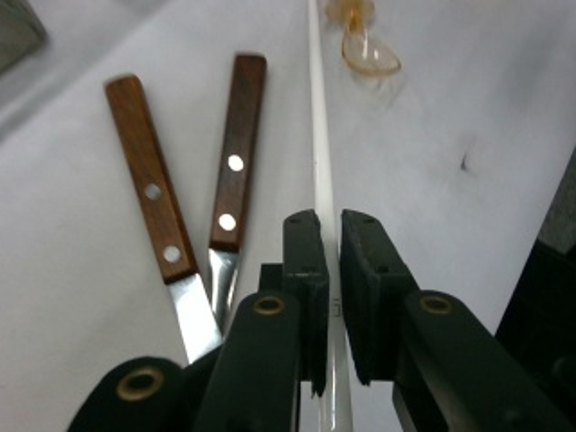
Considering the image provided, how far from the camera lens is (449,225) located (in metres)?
0.18

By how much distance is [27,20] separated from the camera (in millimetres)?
175

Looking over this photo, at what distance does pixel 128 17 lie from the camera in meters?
0.20

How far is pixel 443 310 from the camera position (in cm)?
6.0

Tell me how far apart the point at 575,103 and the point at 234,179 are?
0.20 metres

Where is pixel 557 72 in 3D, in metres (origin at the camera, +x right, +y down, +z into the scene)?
(0.155, -0.082, 0.219)

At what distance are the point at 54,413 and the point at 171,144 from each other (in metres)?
0.11

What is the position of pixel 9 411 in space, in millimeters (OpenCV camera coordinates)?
(-97, 68, 137)

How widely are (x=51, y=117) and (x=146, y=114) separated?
0.05 meters

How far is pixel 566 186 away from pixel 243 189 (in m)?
1.05

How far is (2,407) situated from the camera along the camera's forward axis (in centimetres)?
13.7

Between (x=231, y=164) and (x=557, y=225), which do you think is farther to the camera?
(x=557, y=225)

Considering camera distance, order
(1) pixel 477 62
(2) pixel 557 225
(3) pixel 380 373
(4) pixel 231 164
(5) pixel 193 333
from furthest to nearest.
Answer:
1. (2) pixel 557 225
2. (1) pixel 477 62
3. (4) pixel 231 164
4. (5) pixel 193 333
5. (3) pixel 380 373

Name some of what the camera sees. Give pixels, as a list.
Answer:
- clear amber plastic spoon (364, 49)
- thin white stick (317, 135)

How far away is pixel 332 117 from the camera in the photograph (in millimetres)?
192

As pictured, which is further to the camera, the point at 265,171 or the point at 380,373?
the point at 265,171

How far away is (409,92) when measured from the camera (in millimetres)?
203

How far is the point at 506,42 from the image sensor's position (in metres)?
0.22
